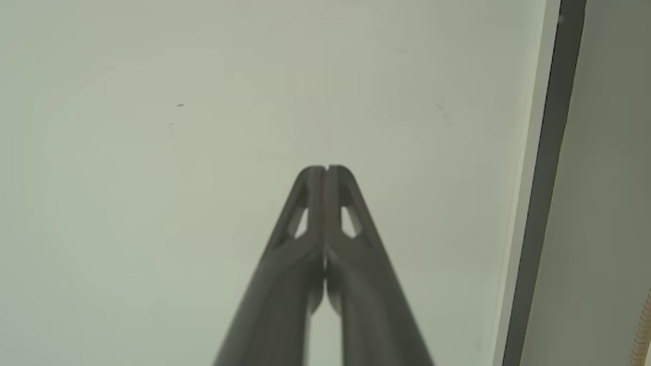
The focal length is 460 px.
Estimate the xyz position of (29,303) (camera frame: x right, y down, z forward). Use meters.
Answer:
(-0.488, 0.199, 0.762)

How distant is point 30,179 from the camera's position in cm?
66.4

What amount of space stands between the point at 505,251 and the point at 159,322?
620 millimetres

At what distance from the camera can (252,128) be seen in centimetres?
65.6

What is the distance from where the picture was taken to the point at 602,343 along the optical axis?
667 millimetres

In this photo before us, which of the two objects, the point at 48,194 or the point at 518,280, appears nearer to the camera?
the point at 48,194

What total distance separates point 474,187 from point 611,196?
19.4cm

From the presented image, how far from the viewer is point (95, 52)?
23.28 inches

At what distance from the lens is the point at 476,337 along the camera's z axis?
87.6cm

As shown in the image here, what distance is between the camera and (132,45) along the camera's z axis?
1.941 ft

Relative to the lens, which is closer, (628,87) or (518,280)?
(628,87)

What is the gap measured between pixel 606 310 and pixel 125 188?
2.432ft

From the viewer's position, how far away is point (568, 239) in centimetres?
73.2

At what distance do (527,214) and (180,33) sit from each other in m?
0.602

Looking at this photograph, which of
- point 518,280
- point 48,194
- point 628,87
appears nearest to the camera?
point 628,87

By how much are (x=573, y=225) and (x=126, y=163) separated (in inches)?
27.61

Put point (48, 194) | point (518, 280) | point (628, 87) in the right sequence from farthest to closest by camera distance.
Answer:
point (518, 280) → point (48, 194) → point (628, 87)

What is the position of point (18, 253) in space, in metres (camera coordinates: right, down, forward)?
(-0.478, 0.110, 0.717)

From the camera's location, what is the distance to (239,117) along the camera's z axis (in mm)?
647

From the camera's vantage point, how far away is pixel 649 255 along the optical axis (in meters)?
0.564

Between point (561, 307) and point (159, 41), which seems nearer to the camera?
point (159, 41)

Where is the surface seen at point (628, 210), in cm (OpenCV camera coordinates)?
(41.2, 3.7, 59.1)

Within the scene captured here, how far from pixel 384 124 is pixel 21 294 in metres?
0.648
